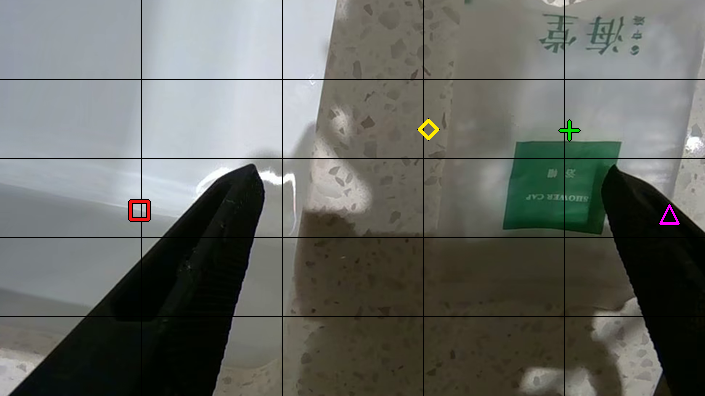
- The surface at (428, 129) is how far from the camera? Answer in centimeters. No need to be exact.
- It's roughly 14 centimeters from the lens.
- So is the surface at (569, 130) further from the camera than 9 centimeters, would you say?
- Yes
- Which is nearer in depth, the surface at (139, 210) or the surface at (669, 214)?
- Closer: the surface at (669, 214)
